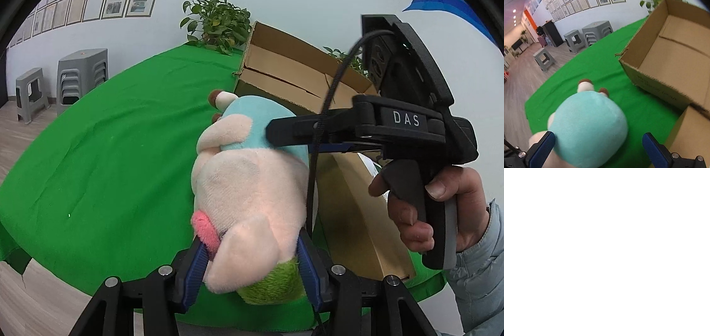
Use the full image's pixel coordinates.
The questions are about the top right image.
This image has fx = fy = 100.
- Let me know the depth of the point at (x=612, y=24).
- about 1.46 metres
- How far apart, point to point, are the point at (x=516, y=69) and the point at (x=612, y=24)?
- about 4.03 metres
- How much deeper does the point at (x=516, y=75) sit in the image than the point at (x=545, y=128)?
- about 2.31 metres
- Say how far the point at (x=567, y=18) is from the point at (x=516, y=75).
- about 2.46 metres
- The point at (x=651, y=101) closer than the point at (x=516, y=69)? True or false?
- true
- So how far away from us is the point at (x=567, y=18) in this picture?
- about 1.91 metres
- What's the camera depth reading for the point at (x=619, y=97)?
- about 0.21 metres
- What is the distance between the point at (x=651, y=101) and the point at (x=545, y=128), measured point to point?
- about 0.25 metres
